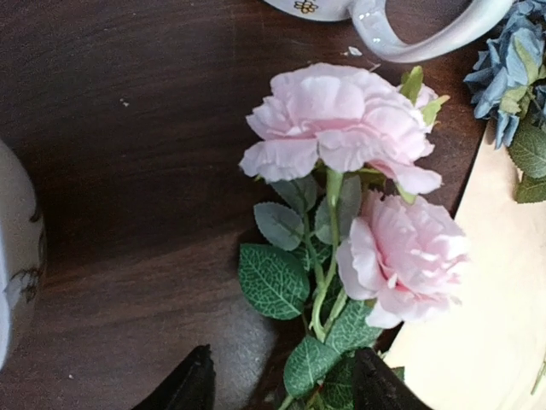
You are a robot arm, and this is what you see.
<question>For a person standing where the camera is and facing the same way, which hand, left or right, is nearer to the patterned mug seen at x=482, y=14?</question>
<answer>right</answer>
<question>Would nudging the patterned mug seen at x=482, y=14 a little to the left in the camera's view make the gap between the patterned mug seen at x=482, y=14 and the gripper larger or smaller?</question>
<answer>smaller</answer>
